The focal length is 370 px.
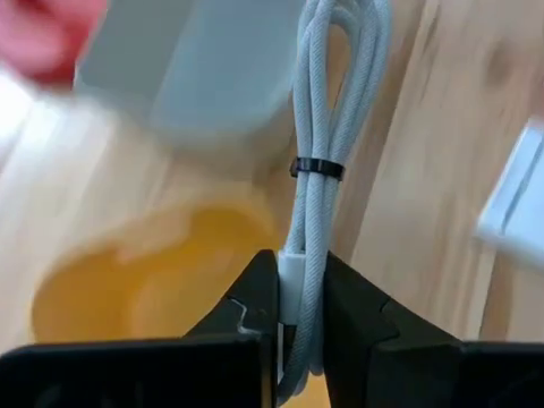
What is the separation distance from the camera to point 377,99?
0.951 ft

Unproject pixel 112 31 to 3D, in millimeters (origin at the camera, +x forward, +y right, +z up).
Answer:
(257, -112, 121)

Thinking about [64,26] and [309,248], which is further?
[64,26]

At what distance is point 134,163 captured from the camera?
30.7 cm

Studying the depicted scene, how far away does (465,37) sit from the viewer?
0.967 feet

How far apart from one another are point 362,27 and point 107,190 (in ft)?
0.86

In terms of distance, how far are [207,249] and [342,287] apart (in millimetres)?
178

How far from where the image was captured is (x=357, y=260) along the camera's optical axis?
25.5 cm

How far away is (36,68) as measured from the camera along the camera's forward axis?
0.33 metres

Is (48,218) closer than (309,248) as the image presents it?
No

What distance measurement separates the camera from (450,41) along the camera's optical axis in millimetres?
296

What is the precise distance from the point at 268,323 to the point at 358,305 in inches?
0.74

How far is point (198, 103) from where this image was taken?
1.020ft

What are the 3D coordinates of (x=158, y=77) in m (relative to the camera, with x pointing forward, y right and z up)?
(0.316, -0.098, 0.109)

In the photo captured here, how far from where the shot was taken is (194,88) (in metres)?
0.32

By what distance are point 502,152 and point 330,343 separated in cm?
24.4

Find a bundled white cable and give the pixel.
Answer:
(317,136)

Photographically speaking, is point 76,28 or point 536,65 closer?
point 536,65
